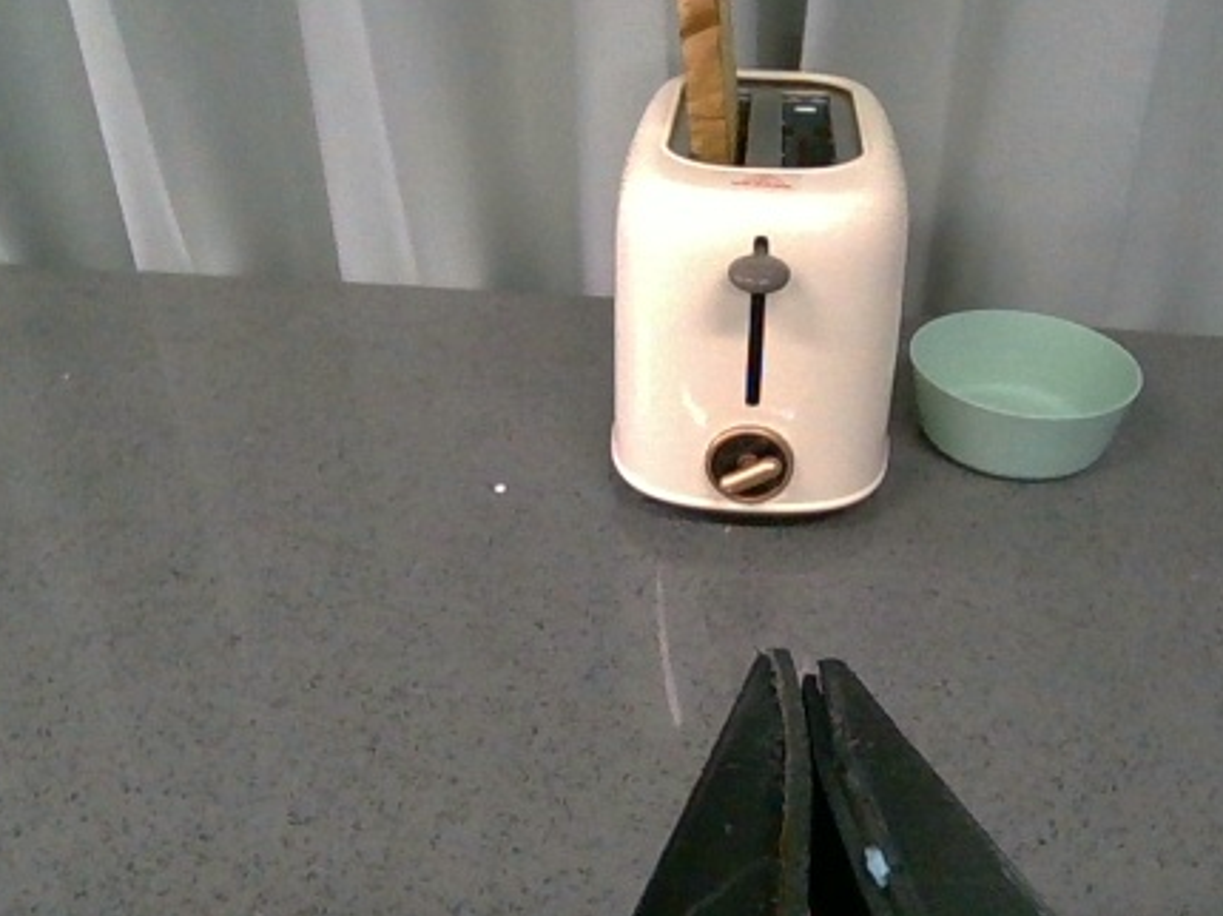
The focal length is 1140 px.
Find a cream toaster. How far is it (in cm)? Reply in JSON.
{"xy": [757, 268], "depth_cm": 44.5}
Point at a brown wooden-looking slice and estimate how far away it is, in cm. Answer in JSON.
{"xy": [706, 41], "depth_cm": 50.5}
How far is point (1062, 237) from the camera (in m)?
0.72
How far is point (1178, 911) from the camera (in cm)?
36.6
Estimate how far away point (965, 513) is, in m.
0.56
